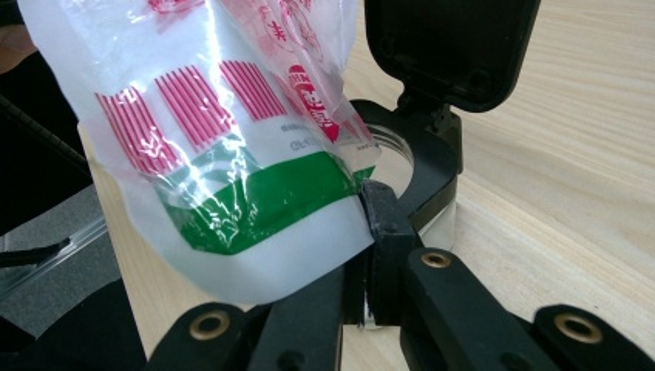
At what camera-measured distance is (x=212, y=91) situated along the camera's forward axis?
0.228 ft

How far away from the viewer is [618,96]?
0.23 meters

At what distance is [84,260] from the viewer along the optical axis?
1197 millimetres

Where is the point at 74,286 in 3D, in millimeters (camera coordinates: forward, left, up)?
(1132, 857, -345)

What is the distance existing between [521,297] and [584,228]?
2.16 inches

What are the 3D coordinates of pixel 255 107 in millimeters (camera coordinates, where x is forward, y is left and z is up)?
(71, 15, 16)

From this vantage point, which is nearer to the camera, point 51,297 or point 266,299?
point 266,299

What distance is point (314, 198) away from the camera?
0.07m

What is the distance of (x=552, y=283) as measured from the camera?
0.17 m

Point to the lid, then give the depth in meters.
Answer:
(448, 47), 0.125 meters

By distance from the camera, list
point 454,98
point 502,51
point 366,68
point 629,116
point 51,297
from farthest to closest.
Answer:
1. point 51,297
2. point 366,68
3. point 629,116
4. point 454,98
5. point 502,51

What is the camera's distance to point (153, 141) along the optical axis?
6.8cm

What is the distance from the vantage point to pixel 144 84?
0.07m

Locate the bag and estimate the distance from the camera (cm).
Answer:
[232,155], 6.8 cm

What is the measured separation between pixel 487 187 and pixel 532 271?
5.7 cm

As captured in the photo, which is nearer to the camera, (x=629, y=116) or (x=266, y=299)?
(x=266, y=299)

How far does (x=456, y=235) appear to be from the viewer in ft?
0.65

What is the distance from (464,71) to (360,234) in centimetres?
8.4

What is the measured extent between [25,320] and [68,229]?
35.1cm
